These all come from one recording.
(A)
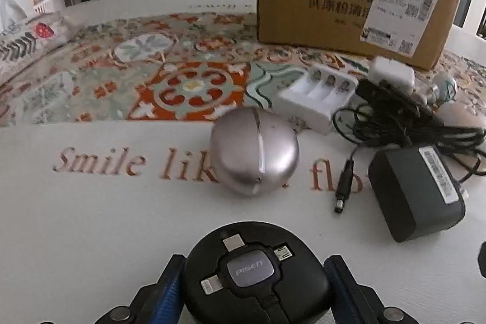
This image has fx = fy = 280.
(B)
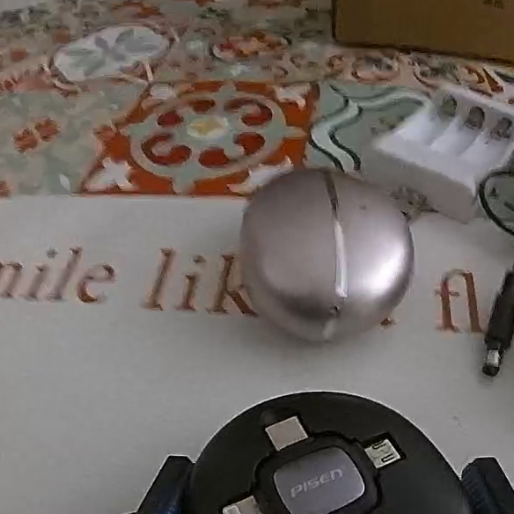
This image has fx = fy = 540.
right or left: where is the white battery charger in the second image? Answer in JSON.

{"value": "right"}

